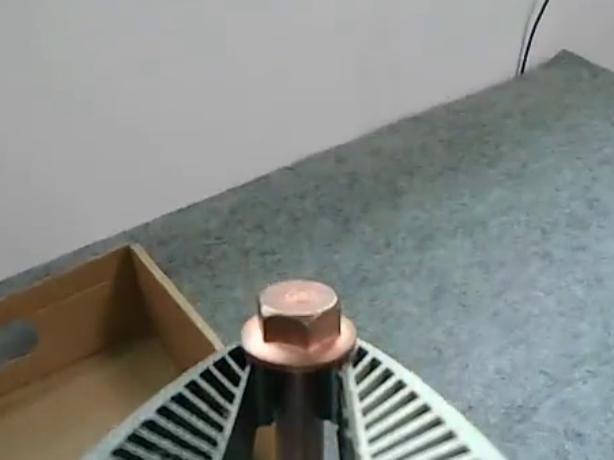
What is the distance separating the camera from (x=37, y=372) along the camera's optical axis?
339mm

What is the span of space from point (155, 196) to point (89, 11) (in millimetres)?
146

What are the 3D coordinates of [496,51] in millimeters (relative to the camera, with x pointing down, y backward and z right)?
(-180, -630, 190)

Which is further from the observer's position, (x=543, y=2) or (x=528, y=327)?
(x=543, y=2)

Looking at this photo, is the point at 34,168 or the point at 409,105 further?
the point at 409,105

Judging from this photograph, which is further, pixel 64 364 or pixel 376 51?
pixel 376 51

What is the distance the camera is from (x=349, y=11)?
1.665 feet

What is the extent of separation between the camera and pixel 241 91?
1.606 ft

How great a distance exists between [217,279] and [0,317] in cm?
13.2

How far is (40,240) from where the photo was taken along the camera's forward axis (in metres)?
0.456

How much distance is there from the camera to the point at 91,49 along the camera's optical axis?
0.411 m

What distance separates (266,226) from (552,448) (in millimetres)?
237

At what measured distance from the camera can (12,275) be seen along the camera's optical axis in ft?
1.498

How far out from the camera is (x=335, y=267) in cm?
42.0

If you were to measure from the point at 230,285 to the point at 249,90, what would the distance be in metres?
0.173

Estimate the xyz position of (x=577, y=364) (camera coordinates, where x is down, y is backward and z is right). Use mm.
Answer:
(79, -363, 159)

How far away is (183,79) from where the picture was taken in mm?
459
